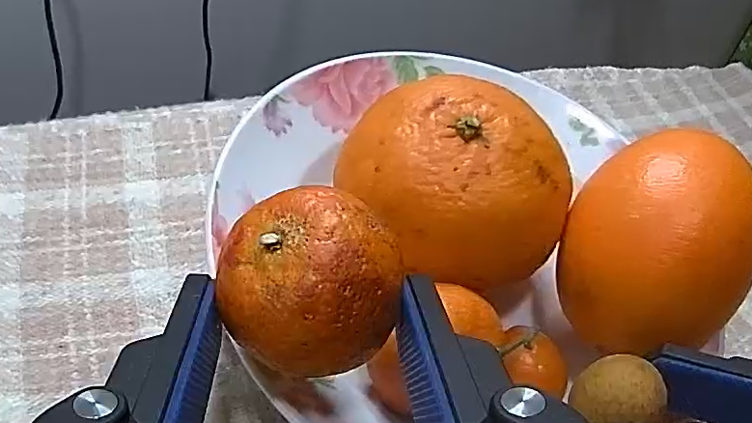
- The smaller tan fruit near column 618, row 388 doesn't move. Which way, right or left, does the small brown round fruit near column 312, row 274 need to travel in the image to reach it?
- right
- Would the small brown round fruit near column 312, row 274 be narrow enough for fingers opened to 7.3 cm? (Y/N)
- Y
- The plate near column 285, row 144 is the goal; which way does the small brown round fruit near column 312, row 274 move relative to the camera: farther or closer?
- farther
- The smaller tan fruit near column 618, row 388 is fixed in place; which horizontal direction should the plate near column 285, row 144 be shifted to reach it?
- right
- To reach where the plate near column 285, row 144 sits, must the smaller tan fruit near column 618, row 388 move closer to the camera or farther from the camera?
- farther
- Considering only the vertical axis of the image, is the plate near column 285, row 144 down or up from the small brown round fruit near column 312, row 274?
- up
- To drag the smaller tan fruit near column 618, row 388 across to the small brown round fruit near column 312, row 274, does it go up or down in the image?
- up
